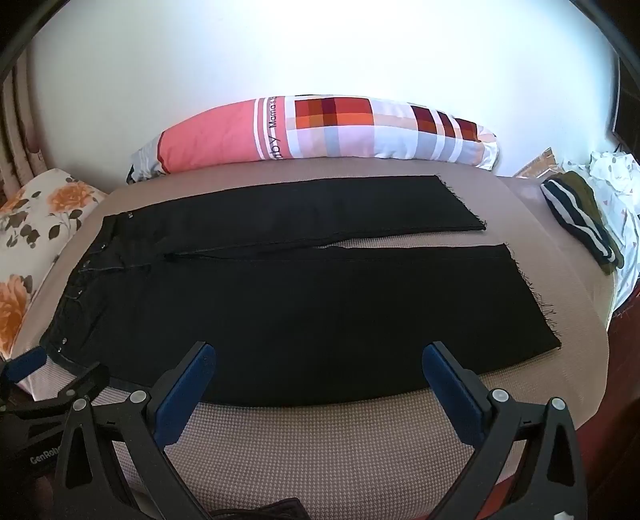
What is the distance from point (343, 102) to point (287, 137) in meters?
0.15

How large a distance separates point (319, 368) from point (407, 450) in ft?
0.35

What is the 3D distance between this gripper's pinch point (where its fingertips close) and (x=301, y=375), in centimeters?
9.7

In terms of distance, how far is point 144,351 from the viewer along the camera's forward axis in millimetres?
220

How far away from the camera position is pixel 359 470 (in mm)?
144

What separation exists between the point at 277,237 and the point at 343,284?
4.79 inches

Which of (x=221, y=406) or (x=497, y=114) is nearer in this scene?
(x=221, y=406)

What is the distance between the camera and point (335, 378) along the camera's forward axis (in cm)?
20.4

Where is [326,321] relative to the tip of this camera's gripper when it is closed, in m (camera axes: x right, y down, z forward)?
(0.007, 0.013, 0.117)

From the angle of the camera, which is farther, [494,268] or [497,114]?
[497,114]

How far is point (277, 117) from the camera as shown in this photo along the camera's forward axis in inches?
18.53

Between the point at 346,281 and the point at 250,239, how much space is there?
0.15 m

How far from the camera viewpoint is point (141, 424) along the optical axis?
1.89 inches

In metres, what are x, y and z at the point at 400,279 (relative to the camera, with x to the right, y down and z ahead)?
(0.097, 0.008, 0.282)

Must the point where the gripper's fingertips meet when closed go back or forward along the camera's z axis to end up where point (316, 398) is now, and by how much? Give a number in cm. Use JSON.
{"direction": "forward", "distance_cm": 6.2}

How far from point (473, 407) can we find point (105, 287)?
0.43 metres

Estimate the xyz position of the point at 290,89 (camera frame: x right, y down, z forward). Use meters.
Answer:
(-0.069, -0.451, 0.485)

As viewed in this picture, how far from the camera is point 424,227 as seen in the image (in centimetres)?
35.2

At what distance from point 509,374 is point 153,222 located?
0.59m

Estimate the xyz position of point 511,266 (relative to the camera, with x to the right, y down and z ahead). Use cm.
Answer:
(28.9, -0.9, 29.0)

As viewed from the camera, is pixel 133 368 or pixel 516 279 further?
pixel 516 279

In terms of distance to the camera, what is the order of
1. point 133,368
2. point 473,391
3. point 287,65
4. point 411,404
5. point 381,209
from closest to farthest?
point 473,391, point 411,404, point 133,368, point 381,209, point 287,65

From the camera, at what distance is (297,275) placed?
11.48 inches

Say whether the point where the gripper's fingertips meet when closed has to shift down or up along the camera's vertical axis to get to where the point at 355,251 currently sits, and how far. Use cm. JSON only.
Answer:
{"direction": "up", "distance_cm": 6.4}

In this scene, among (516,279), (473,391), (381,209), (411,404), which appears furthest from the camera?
(381,209)

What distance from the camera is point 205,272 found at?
0.30 meters

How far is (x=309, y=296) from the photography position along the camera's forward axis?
0.27 m
